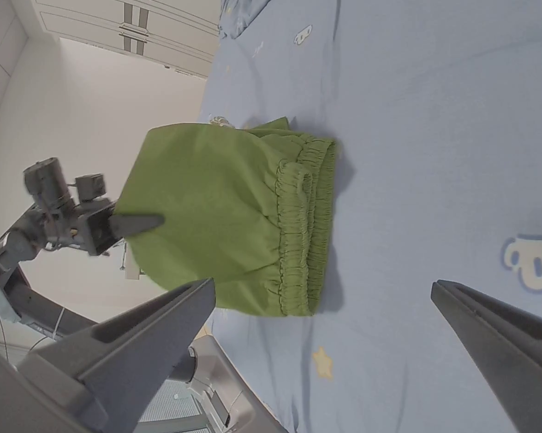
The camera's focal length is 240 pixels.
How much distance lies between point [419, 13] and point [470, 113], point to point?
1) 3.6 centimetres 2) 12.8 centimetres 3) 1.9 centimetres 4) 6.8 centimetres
2) 12.8 centimetres
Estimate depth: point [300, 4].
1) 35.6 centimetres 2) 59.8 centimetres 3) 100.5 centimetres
1) 35.6 centimetres
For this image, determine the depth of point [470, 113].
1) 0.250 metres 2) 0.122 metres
2) 0.122 metres
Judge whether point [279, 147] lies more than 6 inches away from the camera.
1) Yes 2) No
1) Yes
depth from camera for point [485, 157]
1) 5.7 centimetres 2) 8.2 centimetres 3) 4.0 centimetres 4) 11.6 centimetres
4) 11.6 centimetres
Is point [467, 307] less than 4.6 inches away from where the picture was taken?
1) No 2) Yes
2) Yes
